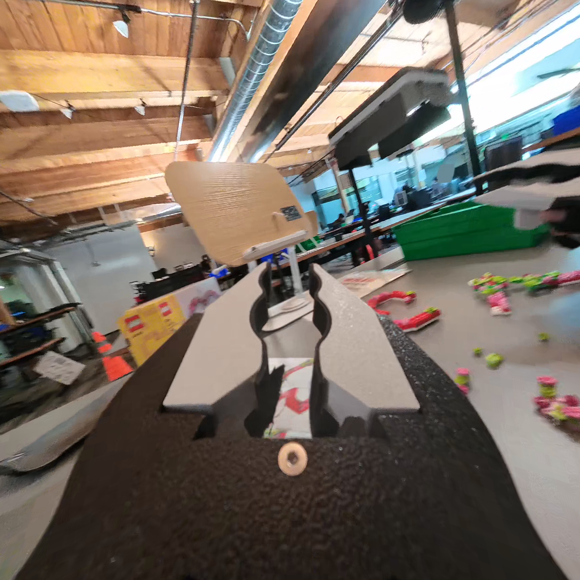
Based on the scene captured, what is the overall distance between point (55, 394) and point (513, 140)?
556.4cm

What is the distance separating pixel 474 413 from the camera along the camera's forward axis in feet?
0.203

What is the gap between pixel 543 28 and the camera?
4.160m

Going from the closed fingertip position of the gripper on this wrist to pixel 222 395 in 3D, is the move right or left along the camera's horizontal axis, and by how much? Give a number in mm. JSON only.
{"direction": "left", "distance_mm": 18}

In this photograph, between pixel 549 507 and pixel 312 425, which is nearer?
pixel 549 507

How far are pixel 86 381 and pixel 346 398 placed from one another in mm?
4640

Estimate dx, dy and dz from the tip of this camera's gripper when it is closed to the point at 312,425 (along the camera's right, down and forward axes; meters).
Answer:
(0.020, 0.135, 0.063)

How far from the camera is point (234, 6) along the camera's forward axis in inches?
103.69

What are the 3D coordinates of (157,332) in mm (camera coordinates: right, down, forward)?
(-199, 64, 365)

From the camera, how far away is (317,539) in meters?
0.040

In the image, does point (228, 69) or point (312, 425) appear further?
point (228, 69)

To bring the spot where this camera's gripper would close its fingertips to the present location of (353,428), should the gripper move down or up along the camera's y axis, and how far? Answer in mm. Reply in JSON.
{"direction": "down", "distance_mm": 48}

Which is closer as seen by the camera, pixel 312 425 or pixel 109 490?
pixel 109 490

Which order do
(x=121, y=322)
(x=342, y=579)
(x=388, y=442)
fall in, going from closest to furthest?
(x=342, y=579), (x=388, y=442), (x=121, y=322)

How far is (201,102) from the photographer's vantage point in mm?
3948

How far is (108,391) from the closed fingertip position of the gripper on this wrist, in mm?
473

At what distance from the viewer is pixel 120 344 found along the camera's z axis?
5.352 feet

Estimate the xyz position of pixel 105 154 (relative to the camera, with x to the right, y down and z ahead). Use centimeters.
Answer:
(-333.7, -244.2, 439.7)

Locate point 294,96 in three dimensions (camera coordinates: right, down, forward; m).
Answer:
(0.061, -2.351, 2.962)

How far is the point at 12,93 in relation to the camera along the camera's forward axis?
7.455ft

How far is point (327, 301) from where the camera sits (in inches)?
4.00

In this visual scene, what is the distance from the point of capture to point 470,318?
306 mm

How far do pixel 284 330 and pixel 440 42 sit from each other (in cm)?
647.9

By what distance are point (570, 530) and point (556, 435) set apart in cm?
5.7

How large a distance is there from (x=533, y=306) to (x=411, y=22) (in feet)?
6.375

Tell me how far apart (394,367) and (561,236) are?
0.362m

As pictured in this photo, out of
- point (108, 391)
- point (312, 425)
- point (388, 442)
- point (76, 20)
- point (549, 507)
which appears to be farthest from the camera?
point (76, 20)
